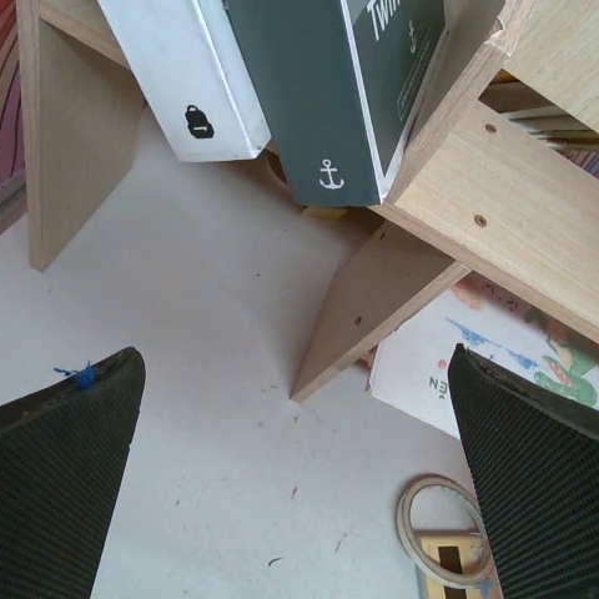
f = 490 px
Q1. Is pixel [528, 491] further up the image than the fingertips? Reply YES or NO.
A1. NO.

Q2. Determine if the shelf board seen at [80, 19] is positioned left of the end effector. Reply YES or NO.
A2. YES.

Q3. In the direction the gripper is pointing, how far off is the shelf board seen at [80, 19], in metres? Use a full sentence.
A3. Only counting the approach direction, the shelf board seen at [80, 19] is forward of the fingertip plane by 0.157 metres.

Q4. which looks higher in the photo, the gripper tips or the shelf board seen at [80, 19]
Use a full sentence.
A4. In the photo, the shelf board seen at [80, 19] appears higher than the gripper tips.

